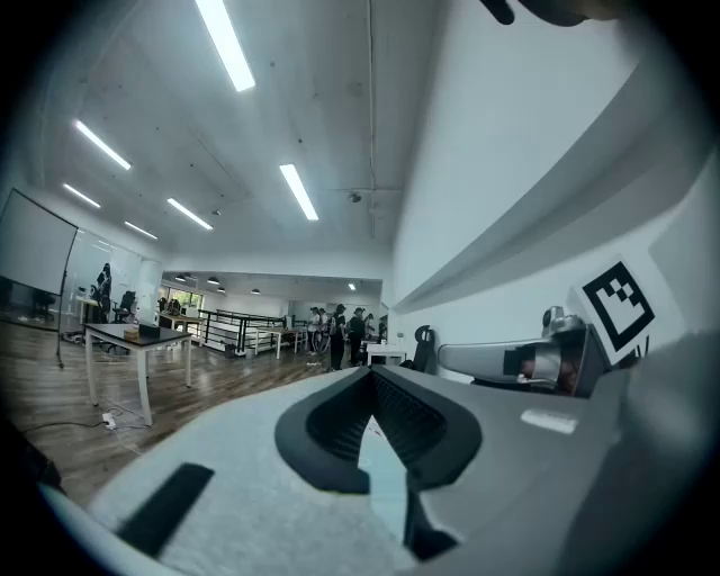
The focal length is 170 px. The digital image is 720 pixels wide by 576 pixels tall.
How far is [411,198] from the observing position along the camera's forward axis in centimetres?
187.5

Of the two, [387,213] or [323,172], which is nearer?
[323,172]

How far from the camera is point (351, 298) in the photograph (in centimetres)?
566.1

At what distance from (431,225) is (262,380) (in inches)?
130.76

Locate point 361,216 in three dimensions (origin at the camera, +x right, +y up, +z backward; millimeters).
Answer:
(-35, 1424, -3312)

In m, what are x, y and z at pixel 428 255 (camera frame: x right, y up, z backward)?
(0.504, 0.237, -1.266)

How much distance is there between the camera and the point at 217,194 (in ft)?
8.850

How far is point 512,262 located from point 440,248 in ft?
1.538

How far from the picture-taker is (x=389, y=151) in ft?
5.953

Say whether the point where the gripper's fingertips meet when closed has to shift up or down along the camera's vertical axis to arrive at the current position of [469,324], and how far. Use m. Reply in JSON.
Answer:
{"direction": "down", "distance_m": 0.177}

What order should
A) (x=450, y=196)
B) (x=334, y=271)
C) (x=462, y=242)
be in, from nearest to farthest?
(x=462, y=242), (x=450, y=196), (x=334, y=271)

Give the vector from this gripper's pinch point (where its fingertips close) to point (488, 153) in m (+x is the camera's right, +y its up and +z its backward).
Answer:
(0.480, 0.572, -0.359)

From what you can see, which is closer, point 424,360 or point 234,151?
point 424,360

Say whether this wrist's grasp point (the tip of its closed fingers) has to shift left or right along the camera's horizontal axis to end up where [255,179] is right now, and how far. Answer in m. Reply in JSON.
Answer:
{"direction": "left", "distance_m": 1.946}

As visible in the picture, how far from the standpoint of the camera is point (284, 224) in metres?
3.800

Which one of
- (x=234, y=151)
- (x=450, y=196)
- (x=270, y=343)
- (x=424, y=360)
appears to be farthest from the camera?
(x=270, y=343)

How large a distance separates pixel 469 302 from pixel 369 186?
243.4 centimetres

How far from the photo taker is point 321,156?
208.0 centimetres

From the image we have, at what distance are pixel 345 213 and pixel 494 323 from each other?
10.556 ft

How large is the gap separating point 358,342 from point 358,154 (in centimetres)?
406.5

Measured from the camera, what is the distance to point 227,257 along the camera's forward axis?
4266 millimetres

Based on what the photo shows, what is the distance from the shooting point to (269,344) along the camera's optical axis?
4.899 meters

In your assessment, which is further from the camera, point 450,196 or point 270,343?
point 270,343

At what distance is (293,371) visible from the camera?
10.500 feet

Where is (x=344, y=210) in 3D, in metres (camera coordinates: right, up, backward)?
(-0.369, 1.499, -3.196)

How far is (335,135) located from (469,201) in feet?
6.804

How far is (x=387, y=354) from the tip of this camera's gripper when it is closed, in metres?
2.584
